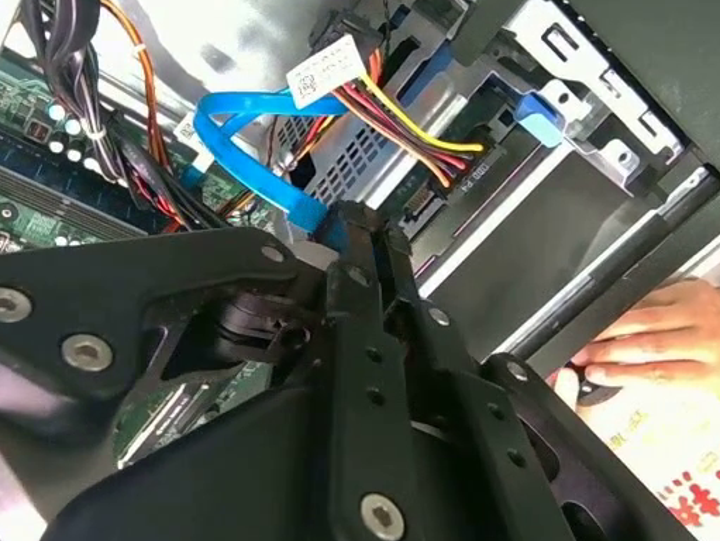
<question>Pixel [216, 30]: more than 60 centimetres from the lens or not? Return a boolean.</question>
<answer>False</answer>
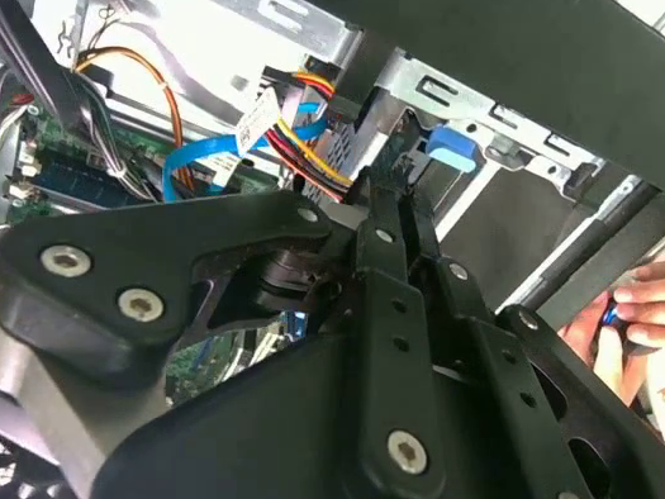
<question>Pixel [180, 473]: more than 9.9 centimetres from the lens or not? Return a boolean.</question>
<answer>False</answer>
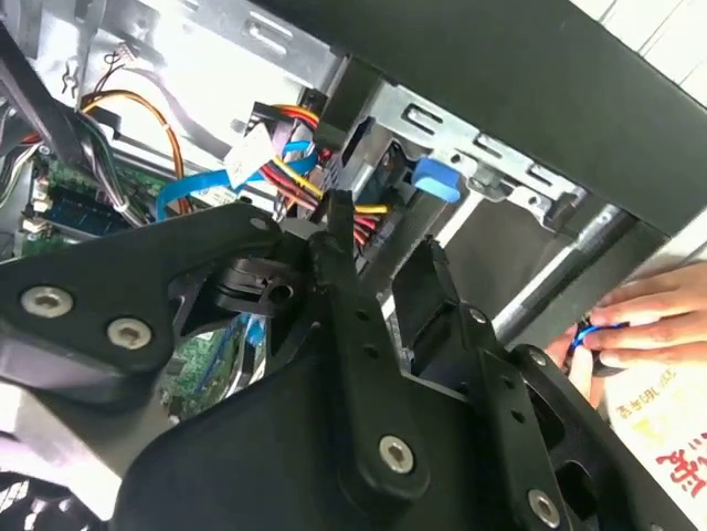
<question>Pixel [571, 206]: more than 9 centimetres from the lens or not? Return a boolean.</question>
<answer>True</answer>
